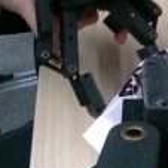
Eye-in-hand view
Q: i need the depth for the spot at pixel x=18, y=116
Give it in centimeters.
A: 127.3 cm
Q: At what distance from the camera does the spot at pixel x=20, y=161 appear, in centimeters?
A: 33.8 cm
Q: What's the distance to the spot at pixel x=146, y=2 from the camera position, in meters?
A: 0.263 m
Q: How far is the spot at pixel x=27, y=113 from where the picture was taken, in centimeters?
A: 127.2 cm
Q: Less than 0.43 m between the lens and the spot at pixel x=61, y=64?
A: yes
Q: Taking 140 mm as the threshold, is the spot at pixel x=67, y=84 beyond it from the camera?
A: yes
